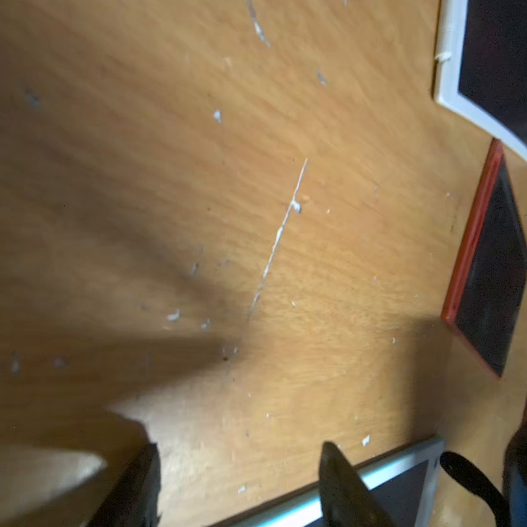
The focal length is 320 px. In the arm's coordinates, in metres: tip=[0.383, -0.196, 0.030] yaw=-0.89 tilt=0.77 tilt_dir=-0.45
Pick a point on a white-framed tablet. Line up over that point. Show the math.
White-framed tablet: pixel (495, 64)
Going straight down, the gripper lands at: (198, 428)
Error right in the picture ≈ 0.249 m
Error up in the picture ≈ 0.165 m
Picture right, in the arm's axes = (cos(yaw), sin(yaw)) = (cos(-0.89), sin(-0.89)) = (0.629, -0.777)
Picture up, in the arm's axes = (-sin(yaw), cos(yaw)) = (0.777, 0.629)
Move = error right · picture right + error up · picture up = 0.249 · (0.629, -0.777) + 0.165 · (0.777, 0.629) = (0.285, -0.090) m
New position = tip + move = (0.383, -0.196) + (0.285, -0.090) = (0.668, -0.286) m
Length of the move = √(0.285² + (-0.090)²) = 0.299 m
Lined up before moving (within 0.02 m)? 0.299 ≥ 0.02, so no
